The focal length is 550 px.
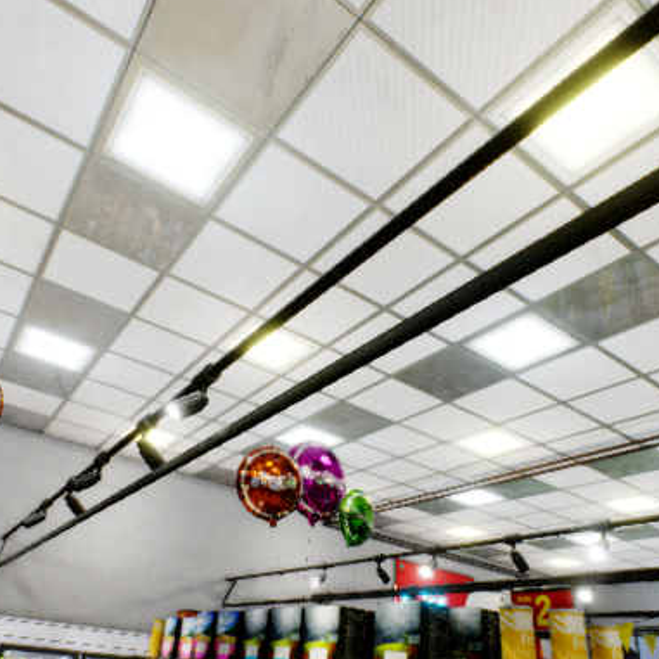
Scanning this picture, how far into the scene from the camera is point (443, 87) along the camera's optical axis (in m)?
3.30

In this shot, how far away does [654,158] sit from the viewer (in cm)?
359

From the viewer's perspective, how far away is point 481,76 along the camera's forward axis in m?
3.24

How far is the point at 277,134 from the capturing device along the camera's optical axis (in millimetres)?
3623

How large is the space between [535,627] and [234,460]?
684 centimetres

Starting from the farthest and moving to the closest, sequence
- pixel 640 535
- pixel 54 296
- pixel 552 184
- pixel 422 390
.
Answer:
pixel 640 535, pixel 422 390, pixel 54 296, pixel 552 184

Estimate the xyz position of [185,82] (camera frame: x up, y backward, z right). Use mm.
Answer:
(1418, -3370, -845)

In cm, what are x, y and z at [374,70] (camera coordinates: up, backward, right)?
(141, -324, 24)

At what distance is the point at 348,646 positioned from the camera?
120 inches

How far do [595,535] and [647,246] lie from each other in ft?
28.6

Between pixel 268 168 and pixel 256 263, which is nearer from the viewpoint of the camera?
pixel 268 168

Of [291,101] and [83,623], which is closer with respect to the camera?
[291,101]

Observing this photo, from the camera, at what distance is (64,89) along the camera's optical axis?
3456mm

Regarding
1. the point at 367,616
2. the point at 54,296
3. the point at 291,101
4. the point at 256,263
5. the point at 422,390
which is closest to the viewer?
the point at 367,616

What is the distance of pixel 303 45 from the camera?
315 centimetres

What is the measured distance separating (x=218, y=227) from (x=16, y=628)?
5.94 metres

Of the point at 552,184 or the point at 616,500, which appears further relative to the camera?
the point at 616,500

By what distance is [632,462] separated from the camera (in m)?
7.62

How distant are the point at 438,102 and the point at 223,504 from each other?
8.38 m

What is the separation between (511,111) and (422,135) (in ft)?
1.68

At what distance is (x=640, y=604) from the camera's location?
14.3 metres

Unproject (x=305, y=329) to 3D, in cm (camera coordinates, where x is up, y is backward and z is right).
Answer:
(-3, -546, -25)

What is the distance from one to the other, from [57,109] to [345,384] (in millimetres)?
3922
